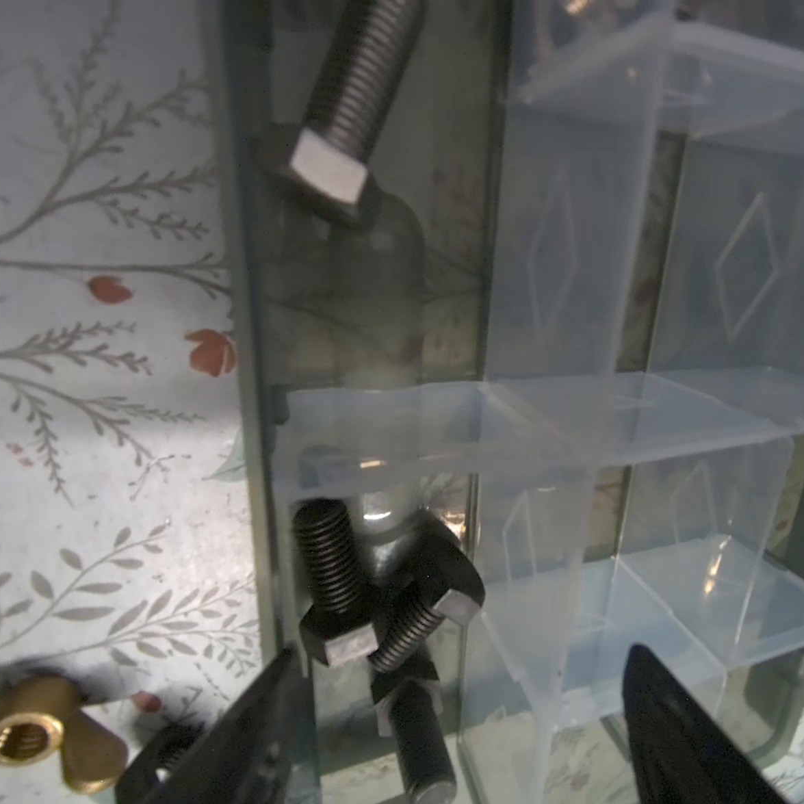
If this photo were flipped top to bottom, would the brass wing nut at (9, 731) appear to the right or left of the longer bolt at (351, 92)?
left
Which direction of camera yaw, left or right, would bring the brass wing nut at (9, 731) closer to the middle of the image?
left
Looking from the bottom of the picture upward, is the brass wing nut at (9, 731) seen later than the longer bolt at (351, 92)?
no
